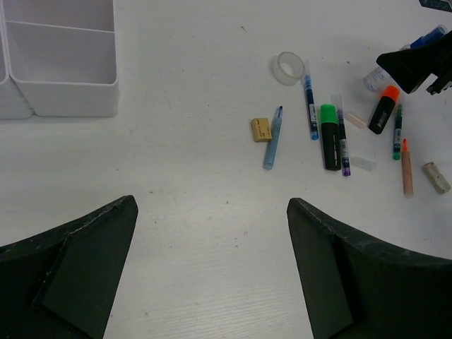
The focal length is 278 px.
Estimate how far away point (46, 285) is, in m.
0.076
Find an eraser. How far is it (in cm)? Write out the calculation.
Location: (436, 177)
Opposite edges: (426, 163), (446, 192)
Apparent size = sqrt((446 - 426)**2 + (192 - 163)**2) = 35 px
Real size ~ 5.7 cm
Distance = focal length * real size / apparent size = 278 * 5.7 / 35 = 45.3 cm
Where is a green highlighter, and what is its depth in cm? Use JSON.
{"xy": [330, 136], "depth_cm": 41.8}
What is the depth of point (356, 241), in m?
0.085
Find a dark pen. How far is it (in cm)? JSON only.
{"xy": [343, 145], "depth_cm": 43.0}
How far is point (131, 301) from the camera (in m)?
0.289
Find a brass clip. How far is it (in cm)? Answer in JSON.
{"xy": [261, 128], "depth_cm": 38.7}
